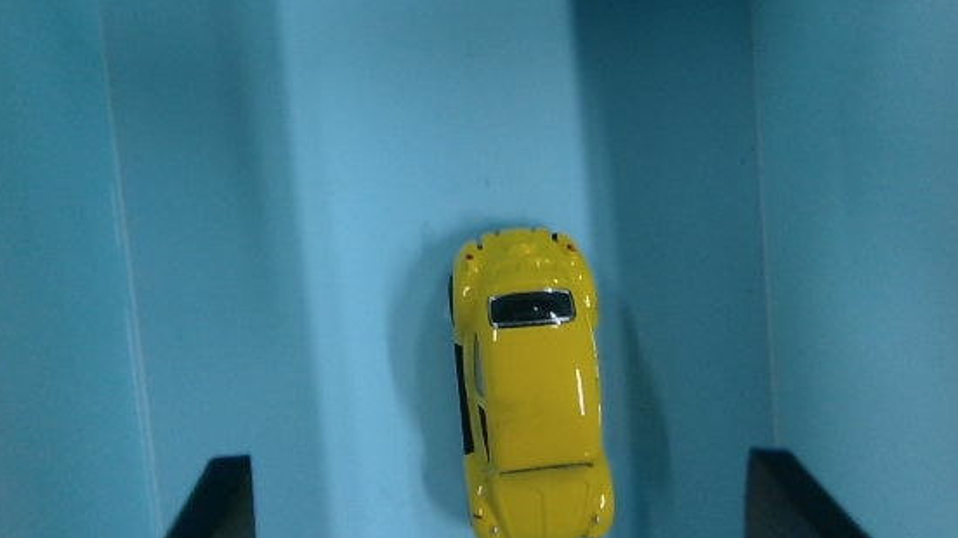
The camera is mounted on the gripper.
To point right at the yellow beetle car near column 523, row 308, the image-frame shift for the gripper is up.
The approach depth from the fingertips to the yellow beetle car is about 78 mm.
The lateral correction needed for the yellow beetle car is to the right.
